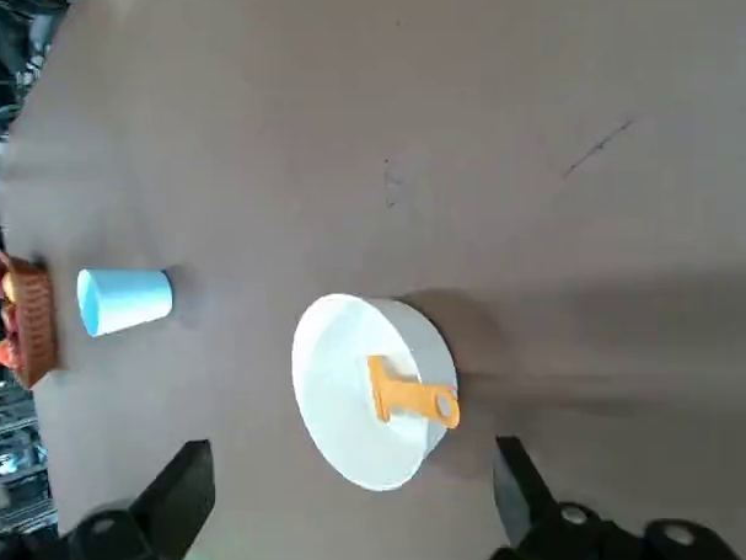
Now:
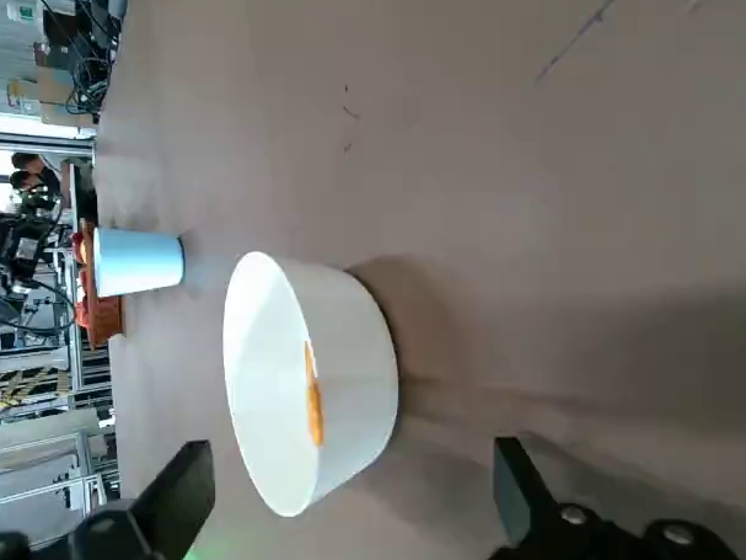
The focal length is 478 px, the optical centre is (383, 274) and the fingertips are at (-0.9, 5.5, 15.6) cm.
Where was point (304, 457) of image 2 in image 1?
[385, 436]
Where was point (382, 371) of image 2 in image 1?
[449, 370]
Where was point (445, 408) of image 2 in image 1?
[498, 391]
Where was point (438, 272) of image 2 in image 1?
[484, 299]
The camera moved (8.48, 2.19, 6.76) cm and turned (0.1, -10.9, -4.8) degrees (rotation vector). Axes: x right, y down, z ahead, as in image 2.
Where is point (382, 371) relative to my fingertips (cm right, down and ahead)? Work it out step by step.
Same point in image 1: (449, 370)
Lens distortion: small
Corrected for the turn = (449, 370) rotated by (-0.1, 10.9, 4.8) degrees = (536, 385)
Parallax in x = 536 - 382 = 154 px
Pixels from centre = 536 - 383 = 153 px
Depth = (focal length * move right - pixels from centre * move ahead) / parallax = (478 * 8.48 - 153 * 6.76) / 154 = (4053.44 - 1034.28) / 154 = 3019.16 / 154 = 19.6 cm
Right of the camera = (x - centre x) * depth / focal length = (382 - 383) * 19.6 / 478 = 0.0 cm
Down from the camera = (y - centre y) * depth / focal length = (371 - 274) * 19.6 / 478 = 4.0 cm
Offset = (right, down, depth) - fingertips = (0.0, 4.0, 19.6) - (-0.9, 5.5, 15.6) = (0.9, -1.5, 4.0) cm
Between the fingers? no
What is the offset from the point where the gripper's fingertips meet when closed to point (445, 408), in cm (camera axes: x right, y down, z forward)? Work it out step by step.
Same point in image 1: (498, 391)
Lens distortion: small
Corrected for the turn = (498, 391) rotated by (-0.1, 10.9, 4.8) degrees = (589, 413)
Parallax in x = 589 - 445 = 144 px
Pixels from centre = 589 - 383 = 206 px
Depth = (focal length * move right - pixels from centre * move ahead) / parallax = (478 * 8.48 - 206 * 6.76) / 144 = (4053.44 - 1392.56) / 144 = 2660.88 / 144 = 18.5 cm
Right of the camera = (x - centre x) * depth / focal length = (445 - 383) * 18.5 / 478 = 2.4 cm
Down from the camera = (y - centre y) * depth / focal length = (408 - 274) * 18.5 / 478 = 5.2 cm
Offset = (right, down, depth) - fingertips = (2.4, 5.2, 18.5) - (-0.9, 5.5, 15.6) = (3.3, -0.3, 2.9) cm
Between the fingers? no
